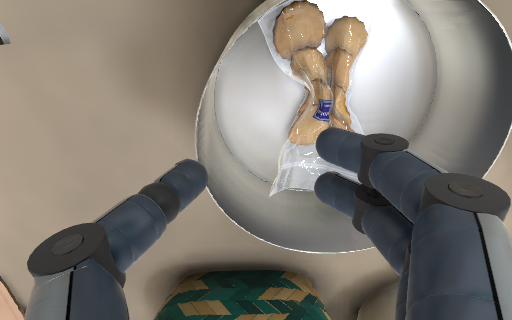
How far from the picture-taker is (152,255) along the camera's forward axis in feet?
1.183

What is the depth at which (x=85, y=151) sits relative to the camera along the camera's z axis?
0.272 metres

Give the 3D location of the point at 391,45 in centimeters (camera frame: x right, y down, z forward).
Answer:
(10.7, -9.1, 21.1)

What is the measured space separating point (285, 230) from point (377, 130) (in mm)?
128

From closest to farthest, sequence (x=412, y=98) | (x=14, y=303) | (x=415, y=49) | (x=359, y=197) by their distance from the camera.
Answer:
(x=359, y=197)
(x=415, y=49)
(x=412, y=98)
(x=14, y=303)

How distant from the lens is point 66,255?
7.4cm

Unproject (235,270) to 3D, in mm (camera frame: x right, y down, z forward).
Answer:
(-29, 156, 377)

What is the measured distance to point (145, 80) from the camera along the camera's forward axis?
9.13 inches

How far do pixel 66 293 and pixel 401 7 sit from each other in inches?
9.79

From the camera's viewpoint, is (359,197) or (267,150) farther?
(267,150)

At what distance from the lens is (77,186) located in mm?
297

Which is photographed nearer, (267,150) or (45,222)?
(267,150)

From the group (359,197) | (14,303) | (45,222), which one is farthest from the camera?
(14,303)

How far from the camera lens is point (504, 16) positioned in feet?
0.667

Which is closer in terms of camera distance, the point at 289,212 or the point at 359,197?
the point at 359,197

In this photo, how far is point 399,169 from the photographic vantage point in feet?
0.270

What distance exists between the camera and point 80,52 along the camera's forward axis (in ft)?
0.721

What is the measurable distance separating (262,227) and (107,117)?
17.7 centimetres

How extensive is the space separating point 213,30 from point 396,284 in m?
0.405

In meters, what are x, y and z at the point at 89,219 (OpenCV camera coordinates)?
(-0.203, 0.072, 0.324)

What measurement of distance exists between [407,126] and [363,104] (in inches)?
1.99

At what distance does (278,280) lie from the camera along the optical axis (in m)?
0.349

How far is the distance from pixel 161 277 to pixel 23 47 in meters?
0.317
